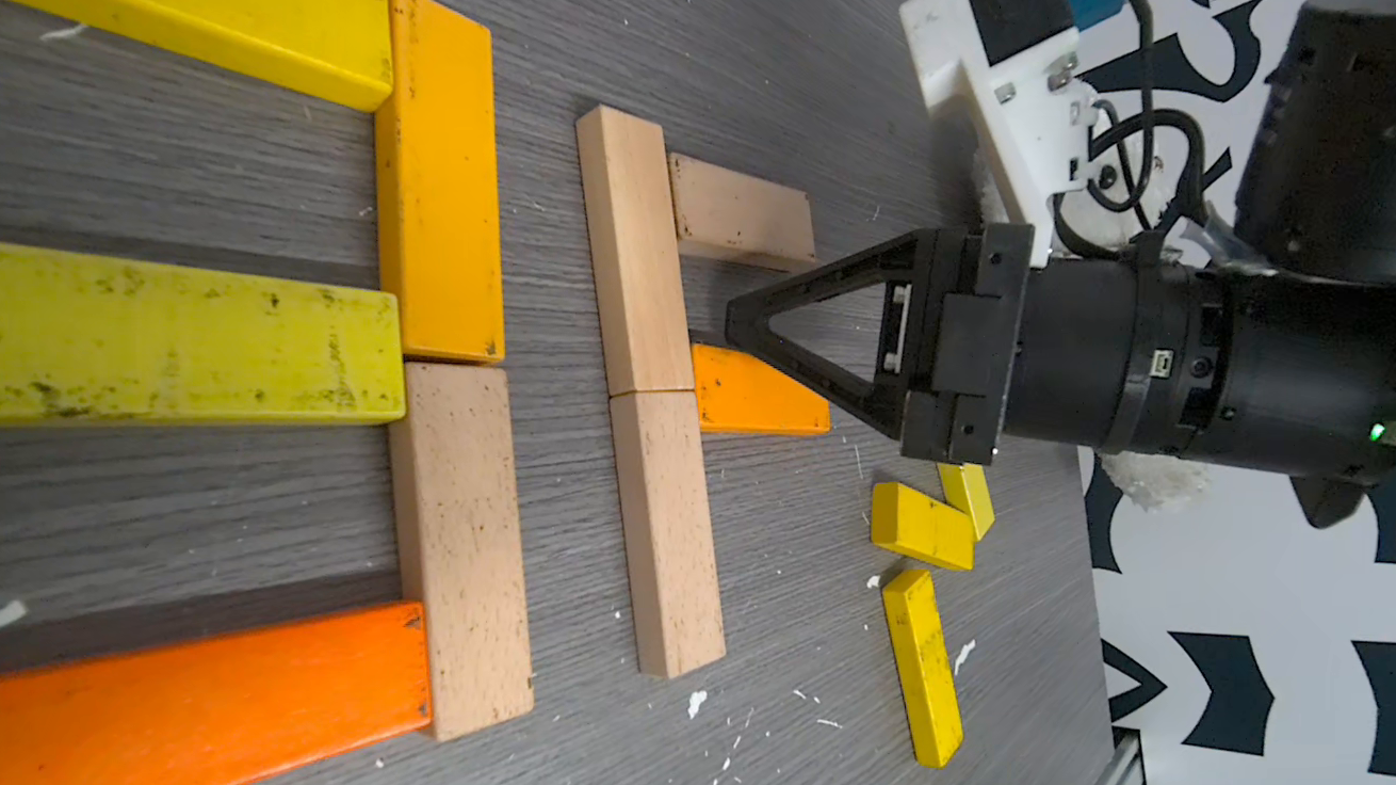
How wide is the short tan plank located at (451, 441) where the fingers would close on it?
That'd be about 0.032 metres.
Find the distance between the orange plank located at (38, 756) and the camera.
Estimated at 0.125 metres.
Length of the straight line joining the short tan plank located at (451, 441) and the wide yellow plank located at (10, 334)?
I'd say 0.086 metres.
For the wide yellow plank located at (10, 334) and the short tan plank located at (451, 441), which is farther from the camera?
Looks like the short tan plank.
